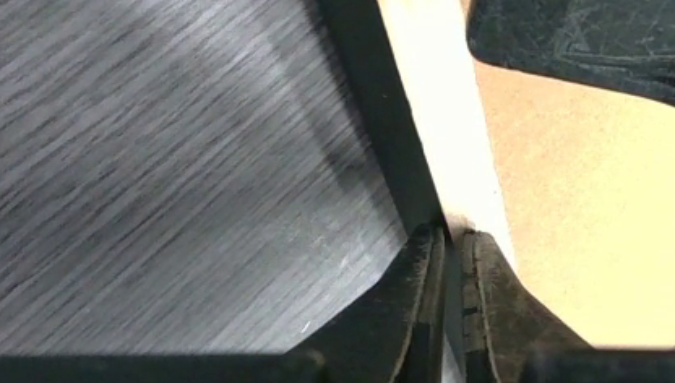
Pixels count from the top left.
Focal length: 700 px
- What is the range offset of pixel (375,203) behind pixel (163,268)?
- About 24 mm
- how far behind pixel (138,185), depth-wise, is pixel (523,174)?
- About 52 mm
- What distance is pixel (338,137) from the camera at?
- About 138 mm
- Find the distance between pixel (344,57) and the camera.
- About 125 mm
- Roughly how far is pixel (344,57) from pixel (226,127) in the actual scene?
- About 24 mm
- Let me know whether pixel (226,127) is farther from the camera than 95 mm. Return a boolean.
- True
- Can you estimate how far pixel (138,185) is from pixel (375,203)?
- About 53 mm
